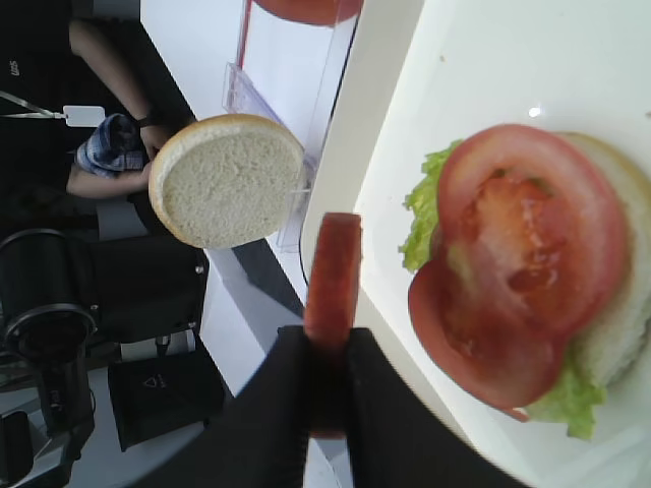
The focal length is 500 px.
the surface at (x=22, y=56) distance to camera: 131.5 centimeters.
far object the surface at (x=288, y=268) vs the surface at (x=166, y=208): The surface at (x=288, y=268).
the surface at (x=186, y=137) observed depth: 25.8 centimeters.
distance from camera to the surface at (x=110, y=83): 138.8 centimeters.
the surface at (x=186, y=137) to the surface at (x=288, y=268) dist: 13.3 centimeters.
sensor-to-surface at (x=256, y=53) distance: 36.2 centimeters.
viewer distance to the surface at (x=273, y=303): 44.1 centimeters.
